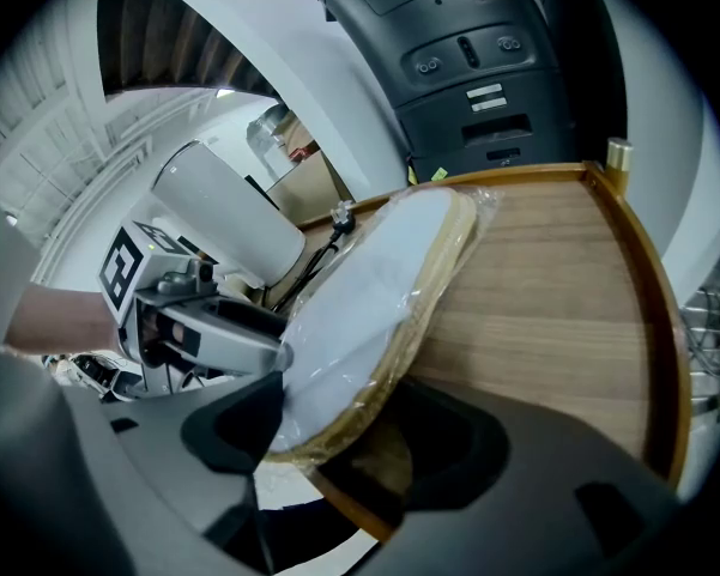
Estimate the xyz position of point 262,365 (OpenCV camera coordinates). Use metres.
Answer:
(-0.064, 0.052, 0.106)

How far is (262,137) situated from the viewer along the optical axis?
1229mm

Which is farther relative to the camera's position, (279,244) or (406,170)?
(406,170)

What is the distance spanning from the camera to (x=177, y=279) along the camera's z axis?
0.115m

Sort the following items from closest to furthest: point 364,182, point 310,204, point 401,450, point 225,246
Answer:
point 401,450 < point 225,246 < point 364,182 < point 310,204

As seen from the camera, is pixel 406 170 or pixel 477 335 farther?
pixel 406 170

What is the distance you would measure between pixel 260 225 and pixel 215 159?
129 millimetres

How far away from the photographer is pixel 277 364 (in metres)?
0.110

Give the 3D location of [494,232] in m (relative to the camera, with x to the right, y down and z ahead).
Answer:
(0.108, -0.044, 0.127)

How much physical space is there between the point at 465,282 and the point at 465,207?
7.0cm

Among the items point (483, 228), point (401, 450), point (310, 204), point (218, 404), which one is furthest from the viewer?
point (310, 204)

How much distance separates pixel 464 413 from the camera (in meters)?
0.048

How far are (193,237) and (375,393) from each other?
31.9 centimetres

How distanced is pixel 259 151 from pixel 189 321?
6.709ft

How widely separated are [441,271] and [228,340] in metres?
0.138

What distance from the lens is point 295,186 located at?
666 millimetres

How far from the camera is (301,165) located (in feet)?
1.954

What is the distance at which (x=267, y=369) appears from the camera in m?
0.107

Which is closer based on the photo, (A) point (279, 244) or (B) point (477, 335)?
(B) point (477, 335)

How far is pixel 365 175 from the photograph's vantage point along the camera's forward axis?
0.559 meters

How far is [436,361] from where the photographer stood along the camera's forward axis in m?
0.103

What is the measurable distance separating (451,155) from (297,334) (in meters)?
0.665

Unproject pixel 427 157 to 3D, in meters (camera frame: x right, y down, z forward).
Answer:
(0.231, -0.436, 0.521)
